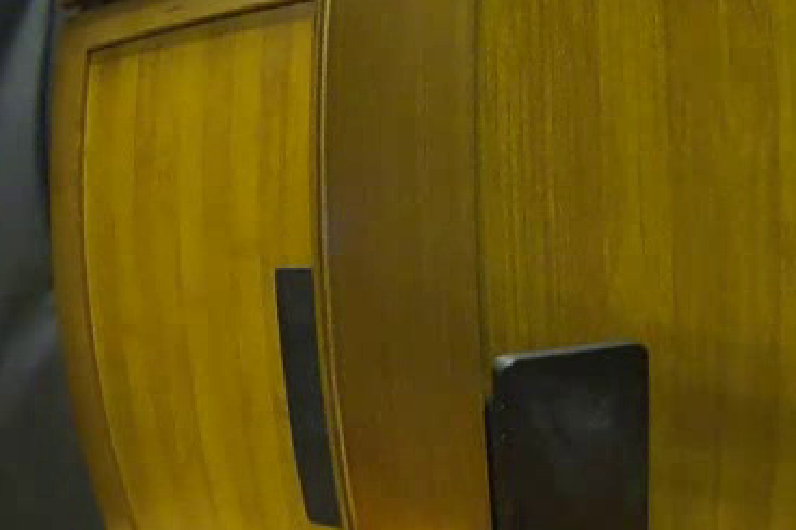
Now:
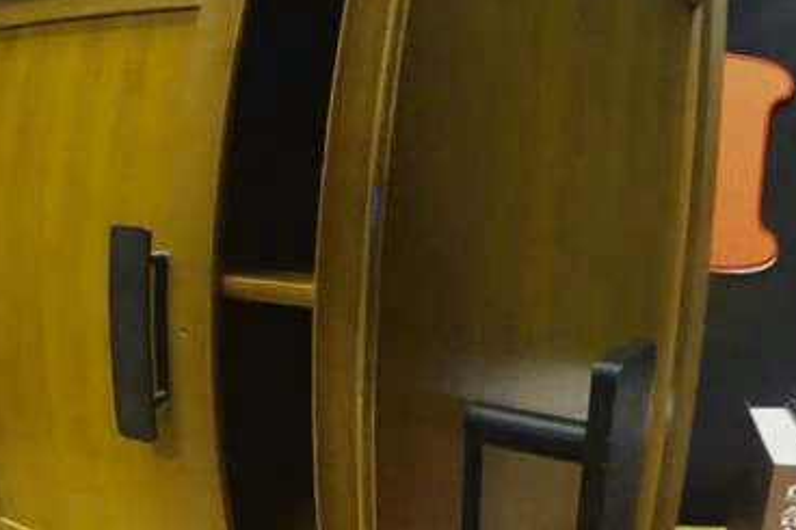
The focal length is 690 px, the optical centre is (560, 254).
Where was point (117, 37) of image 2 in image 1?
[247, 40]
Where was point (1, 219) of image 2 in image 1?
[128, 268]
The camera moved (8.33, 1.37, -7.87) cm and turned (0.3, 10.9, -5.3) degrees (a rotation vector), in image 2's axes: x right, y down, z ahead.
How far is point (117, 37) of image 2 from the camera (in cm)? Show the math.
Same point in image 1: (247, 40)
Lens distortion: too large to triangulate
Depth by eye ~ 39.9 cm
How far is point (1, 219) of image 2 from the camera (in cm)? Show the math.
Same point in image 1: (128, 268)
Lens distortion: too large to triangulate
Depth by eye ~ 40.9 cm
